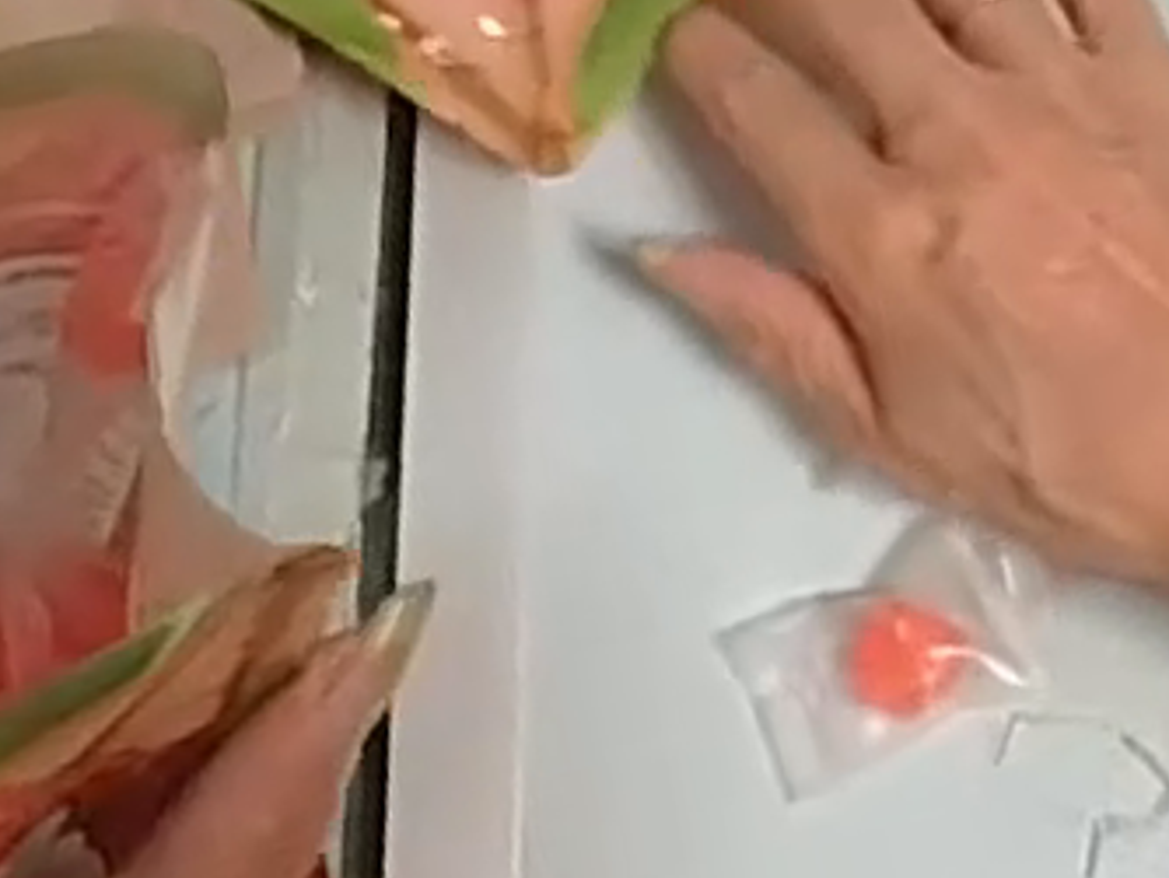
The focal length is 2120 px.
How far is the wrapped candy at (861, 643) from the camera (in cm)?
39.2
